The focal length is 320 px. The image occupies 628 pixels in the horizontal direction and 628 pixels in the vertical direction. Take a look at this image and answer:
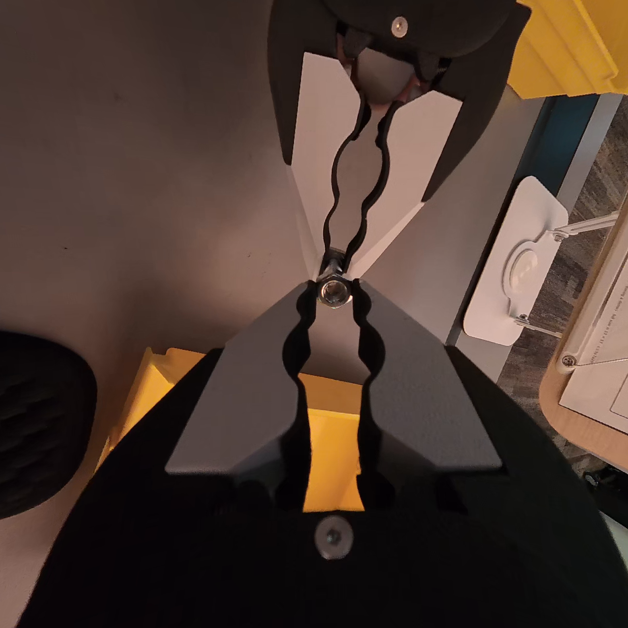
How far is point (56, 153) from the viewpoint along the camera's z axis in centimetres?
19.8

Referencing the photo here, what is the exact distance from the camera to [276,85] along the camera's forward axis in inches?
5.04

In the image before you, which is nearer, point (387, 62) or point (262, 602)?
point (262, 602)

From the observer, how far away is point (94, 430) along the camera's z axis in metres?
0.255

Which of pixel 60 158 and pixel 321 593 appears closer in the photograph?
pixel 321 593

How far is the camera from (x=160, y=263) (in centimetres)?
24.0

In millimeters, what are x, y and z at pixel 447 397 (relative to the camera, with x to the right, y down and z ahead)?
(33, 20, 77)

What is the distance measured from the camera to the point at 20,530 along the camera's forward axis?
0.252 m

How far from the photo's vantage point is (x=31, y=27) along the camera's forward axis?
0.179 m

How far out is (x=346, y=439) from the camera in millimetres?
389

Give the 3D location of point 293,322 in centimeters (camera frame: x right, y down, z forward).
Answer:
(-0.6, 0.3, 10.6)

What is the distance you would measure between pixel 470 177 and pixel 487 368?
30.2cm

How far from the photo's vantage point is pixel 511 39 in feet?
0.366

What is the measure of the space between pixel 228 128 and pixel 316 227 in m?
0.133

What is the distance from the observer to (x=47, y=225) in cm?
20.6

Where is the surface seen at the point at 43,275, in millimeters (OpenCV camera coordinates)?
(-164, -24, 212)

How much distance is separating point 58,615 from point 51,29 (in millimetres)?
255

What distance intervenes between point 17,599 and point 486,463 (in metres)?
0.378

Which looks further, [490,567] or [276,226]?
[276,226]

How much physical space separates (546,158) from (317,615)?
0.545m

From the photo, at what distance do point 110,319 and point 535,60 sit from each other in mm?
427

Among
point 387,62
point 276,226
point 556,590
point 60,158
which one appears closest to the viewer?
point 556,590

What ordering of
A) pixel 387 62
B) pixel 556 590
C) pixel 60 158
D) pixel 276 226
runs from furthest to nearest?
1. pixel 276 226
2. pixel 60 158
3. pixel 387 62
4. pixel 556 590
